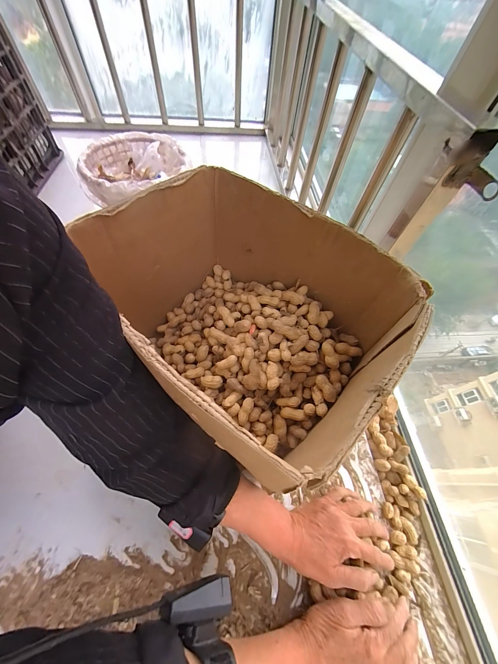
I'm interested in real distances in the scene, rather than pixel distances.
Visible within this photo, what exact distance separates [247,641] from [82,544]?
0.778ft

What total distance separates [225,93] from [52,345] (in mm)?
1043

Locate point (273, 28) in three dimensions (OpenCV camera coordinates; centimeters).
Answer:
(7.2, -88.6, 74.3)

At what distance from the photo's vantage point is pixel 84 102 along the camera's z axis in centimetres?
81.7

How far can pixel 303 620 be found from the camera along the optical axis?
295 mm

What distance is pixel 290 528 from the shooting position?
0.320 metres

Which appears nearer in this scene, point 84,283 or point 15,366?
point 15,366

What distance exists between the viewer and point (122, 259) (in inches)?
13.40

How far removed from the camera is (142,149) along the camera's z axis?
1.786 feet

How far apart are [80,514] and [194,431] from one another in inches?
9.52

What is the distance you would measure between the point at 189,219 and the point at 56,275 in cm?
26.6

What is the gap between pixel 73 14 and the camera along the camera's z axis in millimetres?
685

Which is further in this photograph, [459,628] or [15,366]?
[459,628]

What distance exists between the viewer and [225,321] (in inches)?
15.34

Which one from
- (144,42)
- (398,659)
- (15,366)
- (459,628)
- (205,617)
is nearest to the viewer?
(15,366)

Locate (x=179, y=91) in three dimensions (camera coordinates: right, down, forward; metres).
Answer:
(-0.227, -0.787, 0.832)

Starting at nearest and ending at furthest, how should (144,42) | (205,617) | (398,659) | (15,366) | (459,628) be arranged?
(15,366)
(205,617)
(398,659)
(459,628)
(144,42)

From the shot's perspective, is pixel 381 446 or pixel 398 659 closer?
pixel 398 659

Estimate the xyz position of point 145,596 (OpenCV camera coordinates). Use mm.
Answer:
(-129, 329, 316)

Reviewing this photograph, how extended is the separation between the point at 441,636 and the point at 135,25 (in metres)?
1.401

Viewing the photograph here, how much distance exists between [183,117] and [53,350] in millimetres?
1038

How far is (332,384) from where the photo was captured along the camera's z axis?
13.84 inches

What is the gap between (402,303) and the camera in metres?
0.280
